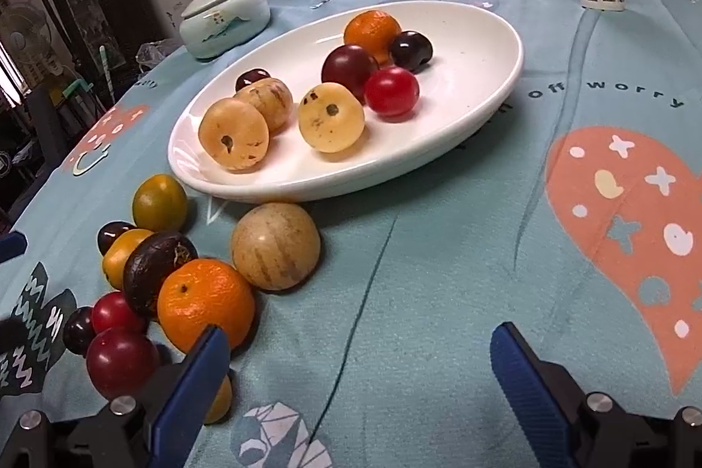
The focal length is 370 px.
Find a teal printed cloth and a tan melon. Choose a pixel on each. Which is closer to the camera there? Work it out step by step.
Teal printed cloth: at (637, 90), depth ≈ 18.4 cm
Tan melon: at (275, 245), depth ≈ 15.0 cm
Depths: 15.0 < 18.4
Closer: tan melon
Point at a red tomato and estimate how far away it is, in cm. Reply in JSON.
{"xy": [392, 91], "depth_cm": 20.0}
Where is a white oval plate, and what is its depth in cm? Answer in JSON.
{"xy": [481, 78], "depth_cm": 22.0}
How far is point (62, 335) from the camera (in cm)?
16.4
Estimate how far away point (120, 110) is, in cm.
41.9
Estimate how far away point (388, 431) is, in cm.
11.5
